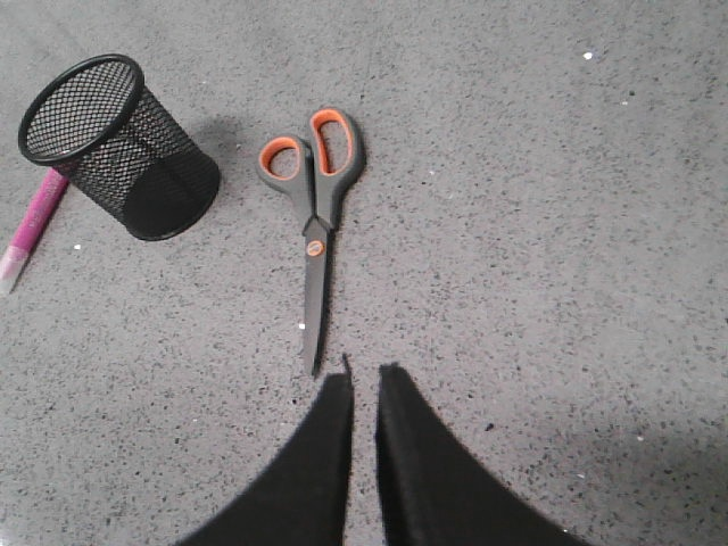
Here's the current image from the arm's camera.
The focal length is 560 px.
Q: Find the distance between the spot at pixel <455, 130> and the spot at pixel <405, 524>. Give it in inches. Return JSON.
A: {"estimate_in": 13.0}
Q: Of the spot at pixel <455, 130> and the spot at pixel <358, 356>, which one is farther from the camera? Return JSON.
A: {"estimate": "spot at pixel <455, 130>"}
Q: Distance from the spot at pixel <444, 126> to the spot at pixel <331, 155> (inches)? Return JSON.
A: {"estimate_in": 3.2}
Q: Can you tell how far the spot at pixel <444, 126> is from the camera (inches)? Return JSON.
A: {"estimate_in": 14.7}
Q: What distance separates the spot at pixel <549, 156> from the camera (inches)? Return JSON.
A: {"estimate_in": 13.2}
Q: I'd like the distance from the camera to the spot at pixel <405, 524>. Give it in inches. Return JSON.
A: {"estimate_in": 2.6}
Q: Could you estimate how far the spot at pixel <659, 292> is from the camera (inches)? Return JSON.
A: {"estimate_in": 10.7}
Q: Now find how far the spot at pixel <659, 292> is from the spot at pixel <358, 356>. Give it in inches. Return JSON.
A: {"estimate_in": 6.1}
